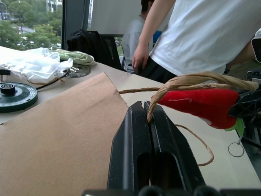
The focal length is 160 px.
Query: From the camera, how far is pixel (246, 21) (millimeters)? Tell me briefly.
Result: The distance between the lens and pixel (246, 21) is 612 millimeters.
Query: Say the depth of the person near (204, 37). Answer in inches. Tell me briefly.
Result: The distance between the lens and the person near (204, 37) is 27 inches.
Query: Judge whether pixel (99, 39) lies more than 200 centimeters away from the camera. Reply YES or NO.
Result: NO.
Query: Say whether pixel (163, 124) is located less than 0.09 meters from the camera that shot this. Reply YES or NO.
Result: YES.
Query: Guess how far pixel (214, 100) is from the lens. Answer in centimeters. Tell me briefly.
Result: Pixel (214, 100) appears at a camera distance of 12 centimeters.
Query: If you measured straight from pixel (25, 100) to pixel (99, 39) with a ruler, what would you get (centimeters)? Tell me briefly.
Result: In the real scene, pixel (25, 100) and pixel (99, 39) are separated by 66 centimeters, point to point.
